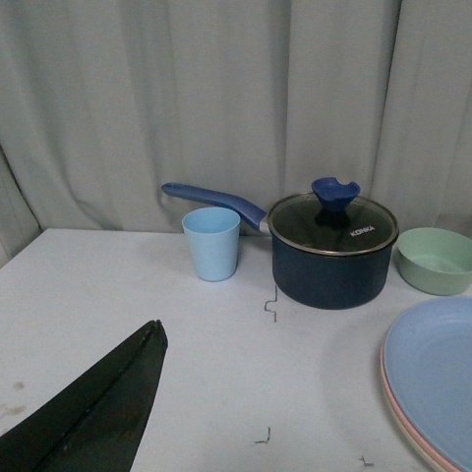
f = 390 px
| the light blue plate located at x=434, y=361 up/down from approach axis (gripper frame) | Down 24.8 centimetres |
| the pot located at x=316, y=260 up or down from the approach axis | Down |
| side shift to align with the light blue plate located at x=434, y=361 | Right 15.3 centimetres |
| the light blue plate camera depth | 41.5 centimetres |
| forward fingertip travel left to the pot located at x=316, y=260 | 30.9 centimetres |
